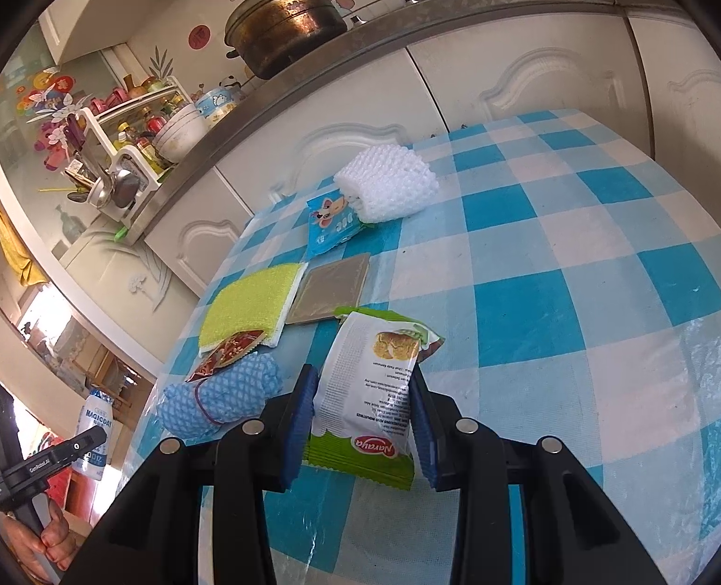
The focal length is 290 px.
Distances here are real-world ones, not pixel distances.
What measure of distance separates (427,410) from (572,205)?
0.620 feet

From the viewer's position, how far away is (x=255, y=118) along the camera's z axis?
0.391m

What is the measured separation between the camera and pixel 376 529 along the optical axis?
9.5cm

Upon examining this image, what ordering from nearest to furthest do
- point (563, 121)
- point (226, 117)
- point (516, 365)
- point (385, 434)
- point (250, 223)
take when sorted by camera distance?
point (385, 434) < point (516, 365) < point (563, 121) < point (226, 117) < point (250, 223)

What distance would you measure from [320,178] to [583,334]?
0.475 meters

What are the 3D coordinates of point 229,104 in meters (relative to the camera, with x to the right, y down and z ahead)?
(-0.338, -0.487, 0.568)

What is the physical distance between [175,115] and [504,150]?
0.611 metres

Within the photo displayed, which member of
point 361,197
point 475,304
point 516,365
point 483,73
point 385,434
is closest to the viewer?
point 385,434

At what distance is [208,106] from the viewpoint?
53.3 cm

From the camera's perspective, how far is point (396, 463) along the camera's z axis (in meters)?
0.097

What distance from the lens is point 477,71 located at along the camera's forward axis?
30.5 centimetres

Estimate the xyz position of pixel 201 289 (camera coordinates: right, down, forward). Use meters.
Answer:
(-0.482, -0.013, 0.779)

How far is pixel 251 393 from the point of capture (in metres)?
0.161

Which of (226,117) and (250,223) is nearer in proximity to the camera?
(226,117)

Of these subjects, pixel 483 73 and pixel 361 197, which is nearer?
pixel 361 197

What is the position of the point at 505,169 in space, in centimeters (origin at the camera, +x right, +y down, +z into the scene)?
(14.1, -12.1, 23.7)

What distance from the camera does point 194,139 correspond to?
0.480 metres

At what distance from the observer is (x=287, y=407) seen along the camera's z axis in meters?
0.086

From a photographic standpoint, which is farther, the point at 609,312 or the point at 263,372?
the point at 263,372

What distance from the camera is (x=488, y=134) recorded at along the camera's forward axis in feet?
1.028

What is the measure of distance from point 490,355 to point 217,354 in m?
0.183

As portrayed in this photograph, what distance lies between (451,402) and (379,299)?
0.382ft

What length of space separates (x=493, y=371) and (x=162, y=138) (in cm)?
68.5
